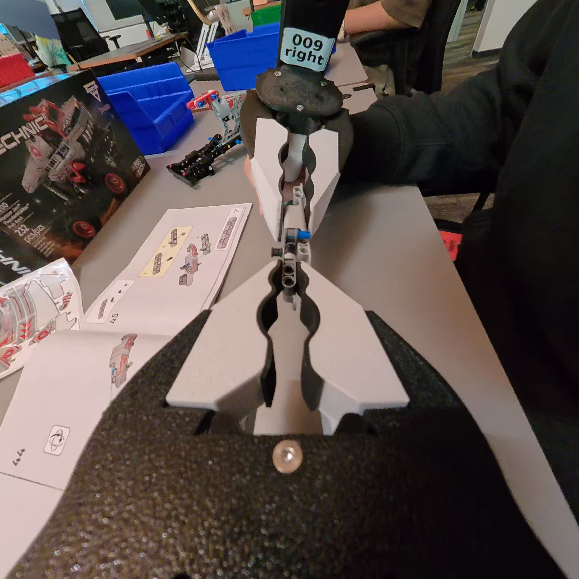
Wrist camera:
The difference in camera distance, the open instruction booklet located at [188, 257] minus pixel [449, 356], is eleven centimetres.
Pixel [59, 107] is at a depth of twenty-nine centimetres.
The z-distance from the camera to the small grey lego assembly located at [289, 276] is thirteen centimetres.
A straight line from the grey table located at [360, 251] to the open instruction booklet located at [188, 257] would be nineteen centimetres long.
From the lens, the grey table located at [360, 251] is about twenty-four centimetres away.
The real-world distance between the blue pin located at [302, 233] and the small grey lego assembly located at [289, 276] is approximately four centimetres.
From the camera's viewpoint, the farther of the partly built chassis located at [213, 140] and the blue pin located at [302, 233] is the partly built chassis.
